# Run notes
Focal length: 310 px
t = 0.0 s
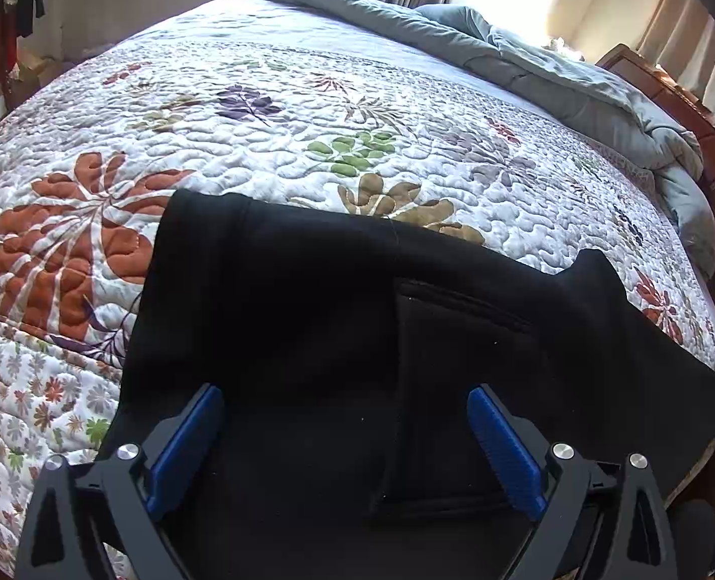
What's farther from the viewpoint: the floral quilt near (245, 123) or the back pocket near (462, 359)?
the floral quilt

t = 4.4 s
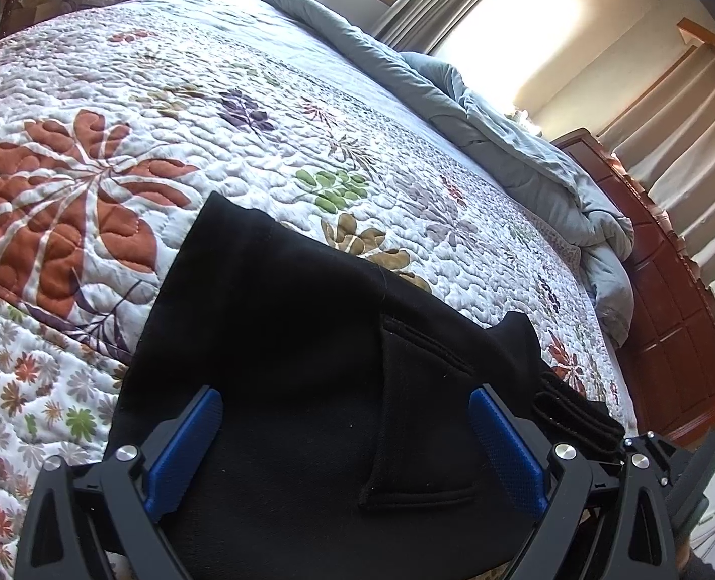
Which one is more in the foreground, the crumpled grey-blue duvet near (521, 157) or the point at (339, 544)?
the point at (339, 544)

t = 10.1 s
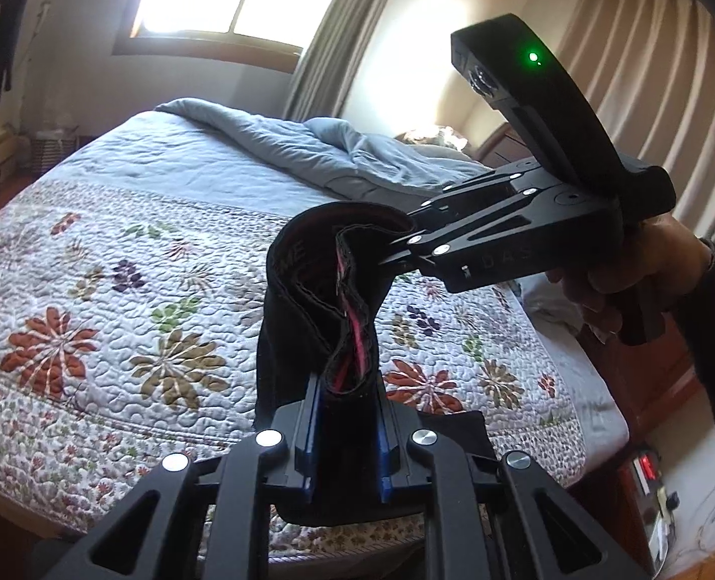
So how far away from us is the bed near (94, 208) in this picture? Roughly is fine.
around 52 centimeters

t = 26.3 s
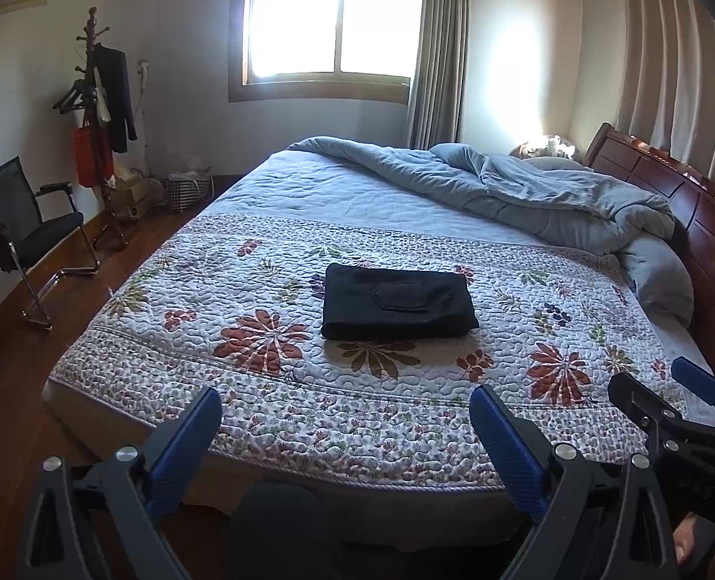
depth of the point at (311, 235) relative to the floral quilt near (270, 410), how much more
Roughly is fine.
around 48 centimeters

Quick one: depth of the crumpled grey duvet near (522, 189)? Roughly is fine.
around 108 centimeters

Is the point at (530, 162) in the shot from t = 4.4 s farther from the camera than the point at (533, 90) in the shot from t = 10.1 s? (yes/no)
yes

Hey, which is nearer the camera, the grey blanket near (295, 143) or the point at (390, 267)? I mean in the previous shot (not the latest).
the point at (390, 267)

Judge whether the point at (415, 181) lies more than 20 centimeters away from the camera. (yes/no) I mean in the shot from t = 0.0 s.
yes

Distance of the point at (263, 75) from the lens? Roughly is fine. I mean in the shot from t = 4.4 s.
around 36 centimeters

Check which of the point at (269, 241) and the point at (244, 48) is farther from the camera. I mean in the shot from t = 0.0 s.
the point at (244, 48)

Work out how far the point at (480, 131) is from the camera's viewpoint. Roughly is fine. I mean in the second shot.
around 84 centimeters

